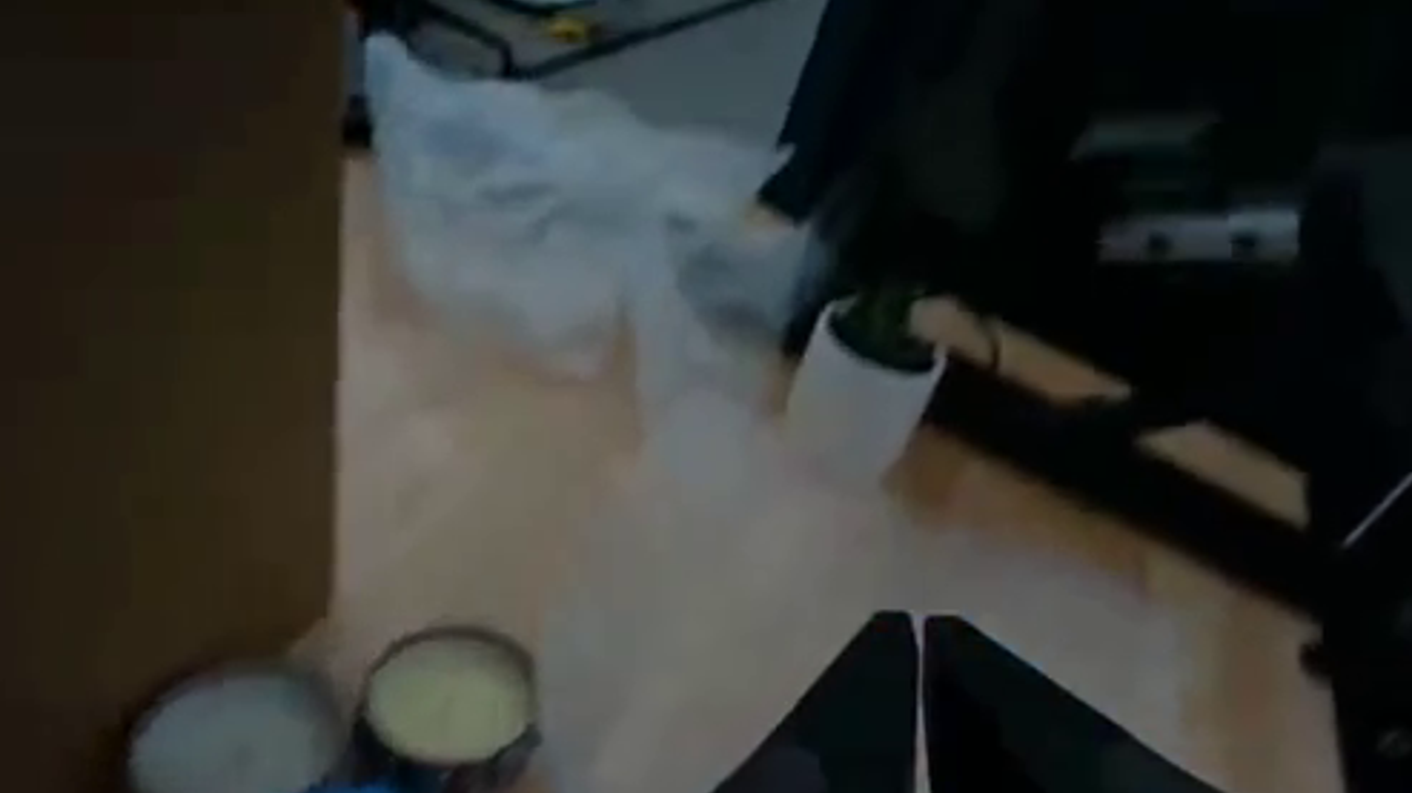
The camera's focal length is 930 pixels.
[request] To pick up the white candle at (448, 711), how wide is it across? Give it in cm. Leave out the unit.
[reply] 5.4
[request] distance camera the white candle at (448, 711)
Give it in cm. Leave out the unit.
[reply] 31.7
